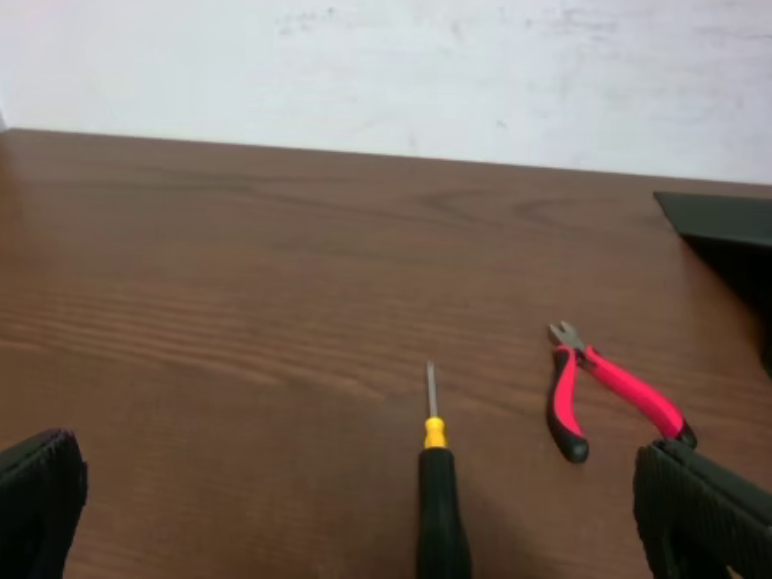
Held up as a printed transparency and seen from its printed side, which side of the pliers at pixel (575, 354) would the screwdriver at pixel (445, 546) be on, right or left?
Answer:
left
Which of the pliers at pixel (575, 354) or the screwdriver at pixel (445, 546) could be slid left, as the camera sees it, without getting any closer to the other?
Answer:
the screwdriver
